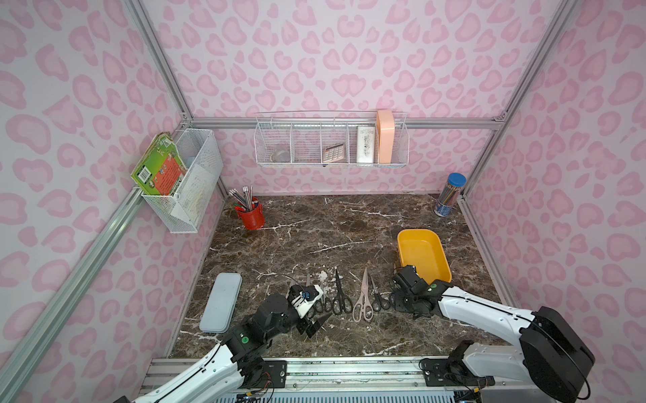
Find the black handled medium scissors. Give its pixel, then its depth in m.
(379, 302), 0.892 m
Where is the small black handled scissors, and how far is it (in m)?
(322, 305), 0.890 m
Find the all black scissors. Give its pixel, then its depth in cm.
(342, 302), 89.2 cm
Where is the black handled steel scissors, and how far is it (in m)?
(309, 287), 0.654 m
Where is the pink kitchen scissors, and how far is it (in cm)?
(363, 306), 87.4 cm
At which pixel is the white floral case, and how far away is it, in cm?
(365, 134), 93.9 cm
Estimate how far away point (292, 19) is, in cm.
74.7
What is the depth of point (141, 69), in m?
0.75
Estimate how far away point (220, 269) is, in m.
0.98
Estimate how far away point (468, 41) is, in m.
0.79
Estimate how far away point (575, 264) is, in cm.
72.9
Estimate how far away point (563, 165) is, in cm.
75.4
